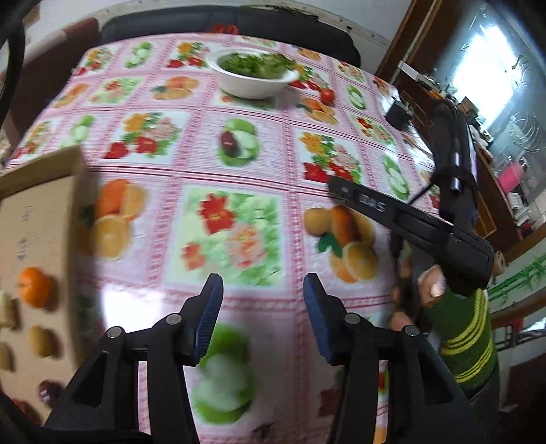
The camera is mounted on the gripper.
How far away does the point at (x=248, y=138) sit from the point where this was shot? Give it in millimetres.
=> From the look of it, the point at (x=248, y=138) is 245 mm from the camera.
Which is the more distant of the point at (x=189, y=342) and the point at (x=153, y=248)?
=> Of the point at (x=189, y=342) and the point at (x=153, y=248), the one with the larger depth is the point at (x=153, y=248).
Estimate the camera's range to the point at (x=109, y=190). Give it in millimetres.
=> From the look of it, the point at (x=109, y=190) is 175 mm from the camera.
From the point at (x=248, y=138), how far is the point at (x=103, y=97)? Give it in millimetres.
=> Taking depth into account, the point at (x=248, y=138) and the point at (x=103, y=97) are 284 mm apart.
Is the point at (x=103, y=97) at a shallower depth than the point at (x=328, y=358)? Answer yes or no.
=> no
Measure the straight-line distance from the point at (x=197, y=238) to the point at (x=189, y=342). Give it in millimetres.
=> From the point at (x=197, y=238) to the point at (x=189, y=342) it is 116 mm.
